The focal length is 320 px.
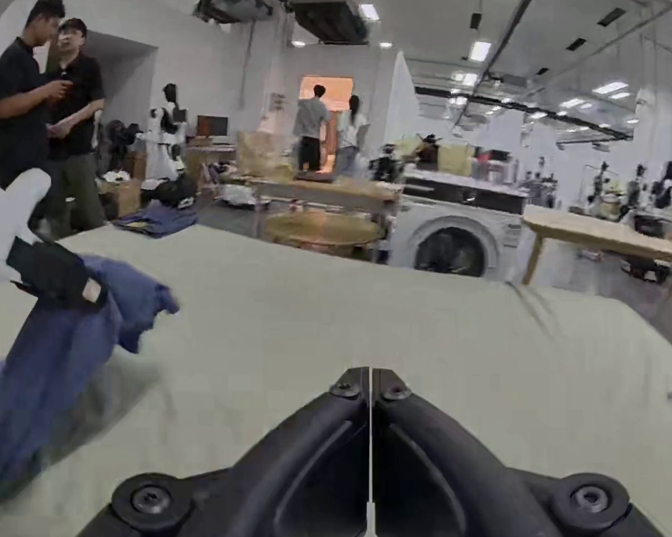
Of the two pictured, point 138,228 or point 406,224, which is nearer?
point 138,228

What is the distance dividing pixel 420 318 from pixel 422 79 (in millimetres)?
8425

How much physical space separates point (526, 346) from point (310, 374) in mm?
469

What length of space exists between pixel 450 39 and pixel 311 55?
12.840 ft

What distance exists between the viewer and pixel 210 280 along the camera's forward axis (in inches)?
30.86

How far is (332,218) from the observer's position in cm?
217.0

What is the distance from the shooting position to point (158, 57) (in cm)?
374.1

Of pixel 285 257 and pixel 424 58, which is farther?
pixel 424 58

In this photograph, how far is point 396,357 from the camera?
57.3cm

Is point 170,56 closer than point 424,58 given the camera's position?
Yes

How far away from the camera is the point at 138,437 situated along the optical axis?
32.9cm

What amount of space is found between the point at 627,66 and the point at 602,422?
819.7 cm

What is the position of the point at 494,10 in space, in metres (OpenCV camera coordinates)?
(3.742, -6.261, 5.235)

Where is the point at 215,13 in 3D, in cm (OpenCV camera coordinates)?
(-242.9, -461.6, 432.1)

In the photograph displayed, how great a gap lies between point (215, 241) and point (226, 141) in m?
5.218

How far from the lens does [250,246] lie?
107.3 centimetres

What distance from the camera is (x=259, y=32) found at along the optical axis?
501.5 centimetres

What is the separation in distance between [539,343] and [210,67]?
6.338 m

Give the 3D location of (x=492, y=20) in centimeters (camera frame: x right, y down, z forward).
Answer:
(389.3, -629.7, 566.1)

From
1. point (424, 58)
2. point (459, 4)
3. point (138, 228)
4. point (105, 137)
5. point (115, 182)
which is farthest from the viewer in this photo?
point (424, 58)

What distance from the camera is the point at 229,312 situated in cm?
65.7

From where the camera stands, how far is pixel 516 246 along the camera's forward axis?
4.205 feet

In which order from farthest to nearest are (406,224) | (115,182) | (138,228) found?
1. (115,182)
2. (406,224)
3. (138,228)
